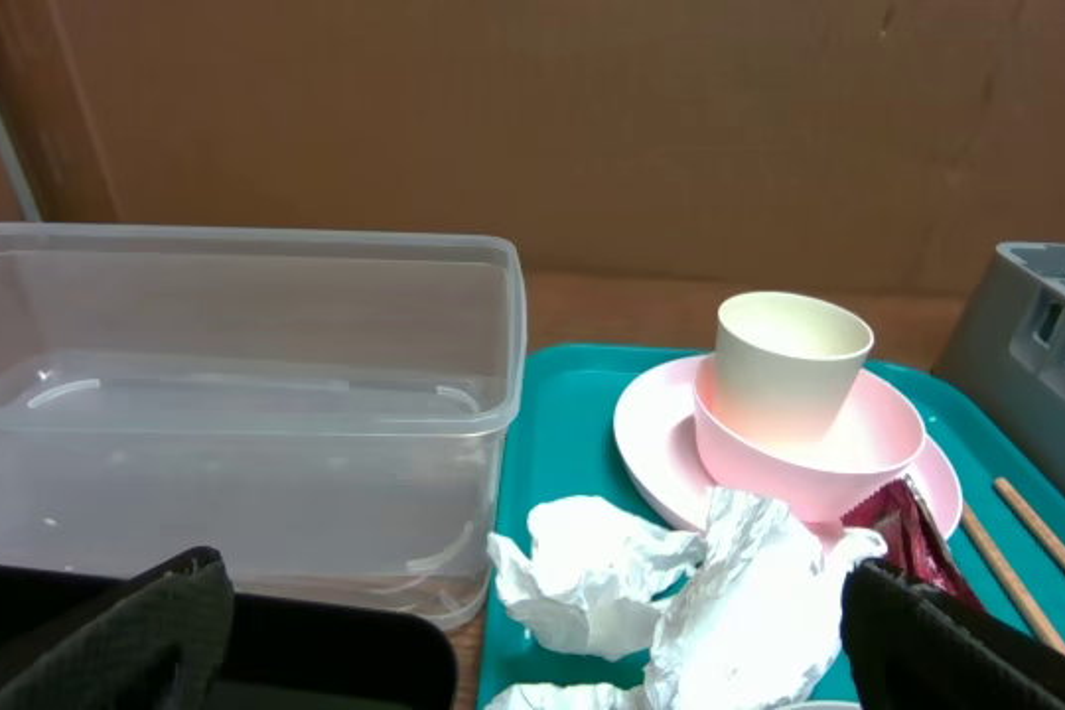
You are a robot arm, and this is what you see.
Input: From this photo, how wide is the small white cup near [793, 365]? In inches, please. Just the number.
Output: 2.6
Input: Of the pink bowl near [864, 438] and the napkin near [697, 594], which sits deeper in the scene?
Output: pink bowl
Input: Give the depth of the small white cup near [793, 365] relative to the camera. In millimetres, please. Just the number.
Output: 301
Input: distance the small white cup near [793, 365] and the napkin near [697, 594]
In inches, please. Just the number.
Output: 5.5
